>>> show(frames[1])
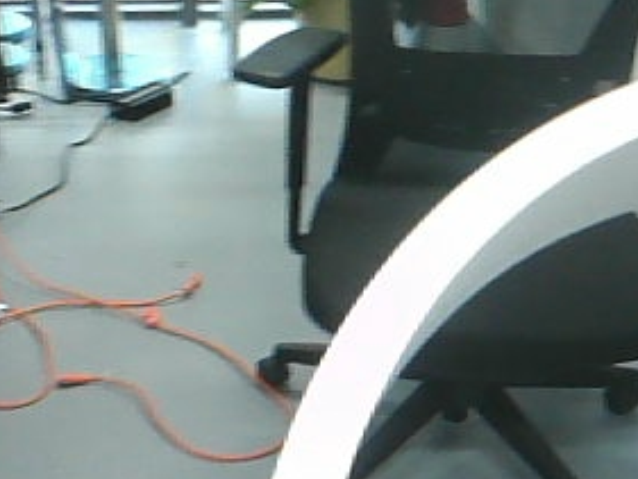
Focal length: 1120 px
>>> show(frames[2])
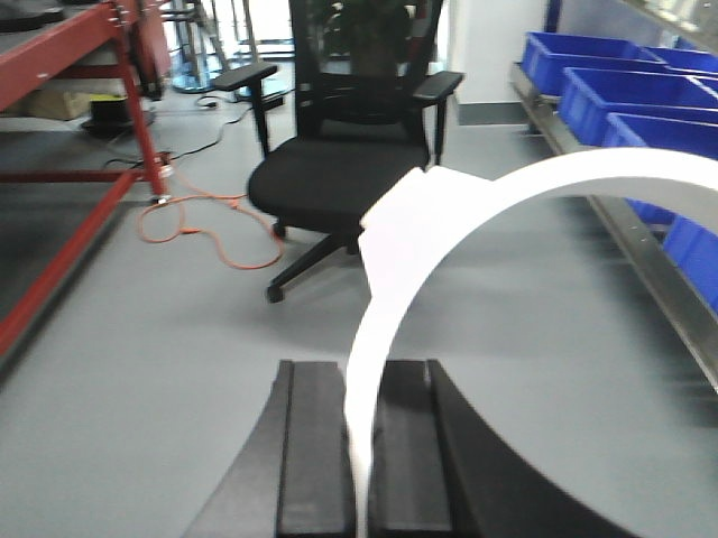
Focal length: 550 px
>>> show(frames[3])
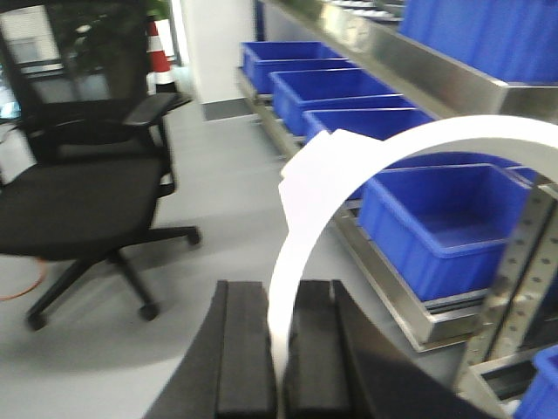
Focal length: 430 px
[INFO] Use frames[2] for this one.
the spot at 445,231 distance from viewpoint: 0.3 feet.
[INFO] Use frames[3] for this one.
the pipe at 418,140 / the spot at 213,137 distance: 8.3 feet.
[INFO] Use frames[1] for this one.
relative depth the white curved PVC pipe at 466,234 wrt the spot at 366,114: -5.9 feet.
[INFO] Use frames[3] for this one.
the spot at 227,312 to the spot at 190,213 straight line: 6.2 feet.
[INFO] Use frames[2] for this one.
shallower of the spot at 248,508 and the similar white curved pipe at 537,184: The spot at 248,508.
